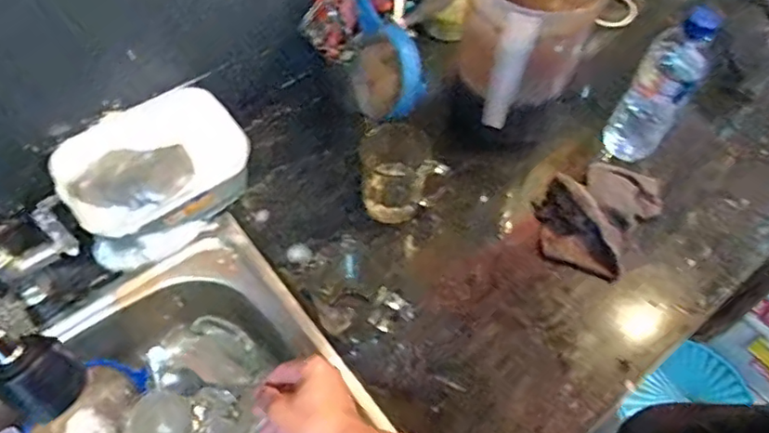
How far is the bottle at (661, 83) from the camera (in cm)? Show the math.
Edge pixels: (708, 7), (617, 159)
Actual span: about 22.3 cm
Span in the image = sqrt((708 - 617)^2 + (159 - 7)^2) = 177 px
Focal length: about 600 px
Depth = focal length * actual span / span in the image = 600 * 22.3 / 177 = 75.6 cm
